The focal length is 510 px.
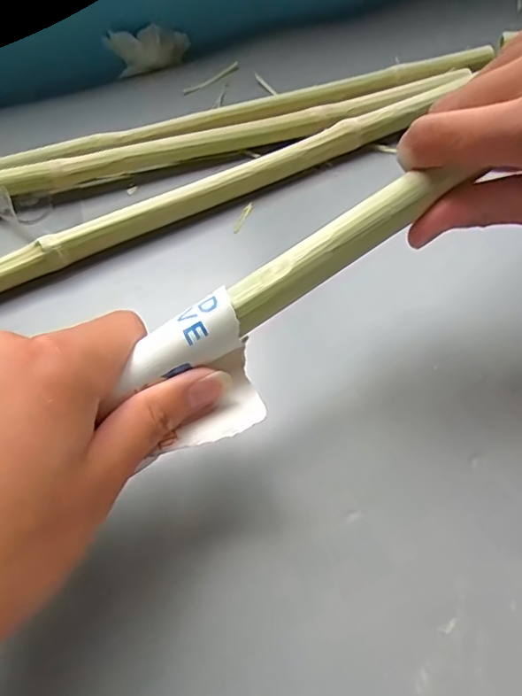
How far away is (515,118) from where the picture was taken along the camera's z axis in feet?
0.587

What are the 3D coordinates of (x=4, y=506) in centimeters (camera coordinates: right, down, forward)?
(-7.1, 4.4, 14.2)

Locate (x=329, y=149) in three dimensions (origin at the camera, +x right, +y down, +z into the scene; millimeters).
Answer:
(48, -139, 359)

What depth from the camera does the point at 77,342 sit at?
16.9 centimetres

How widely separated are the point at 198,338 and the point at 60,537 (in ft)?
0.263

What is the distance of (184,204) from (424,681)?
0.947 feet

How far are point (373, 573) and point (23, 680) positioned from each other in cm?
14.3

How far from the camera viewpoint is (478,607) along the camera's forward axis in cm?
20.6

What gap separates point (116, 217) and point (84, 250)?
0.095 feet

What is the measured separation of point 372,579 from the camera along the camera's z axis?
21.9 cm

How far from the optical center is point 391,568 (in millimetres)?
220

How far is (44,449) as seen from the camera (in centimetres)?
15.0

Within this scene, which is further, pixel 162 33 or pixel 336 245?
pixel 162 33

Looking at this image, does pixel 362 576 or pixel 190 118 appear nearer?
pixel 362 576

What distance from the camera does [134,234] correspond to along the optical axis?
33.6 centimetres

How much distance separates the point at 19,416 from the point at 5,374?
16 millimetres

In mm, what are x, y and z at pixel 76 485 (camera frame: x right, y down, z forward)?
(-57, 42, 159)

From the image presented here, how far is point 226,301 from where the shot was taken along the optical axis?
195 millimetres

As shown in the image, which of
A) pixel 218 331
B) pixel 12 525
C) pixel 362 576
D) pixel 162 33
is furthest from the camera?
pixel 162 33

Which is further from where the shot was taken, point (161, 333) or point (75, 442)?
point (161, 333)

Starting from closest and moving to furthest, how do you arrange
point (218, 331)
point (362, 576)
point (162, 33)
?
point (218, 331), point (362, 576), point (162, 33)

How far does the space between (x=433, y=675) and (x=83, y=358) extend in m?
0.174

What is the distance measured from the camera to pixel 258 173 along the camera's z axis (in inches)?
13.72
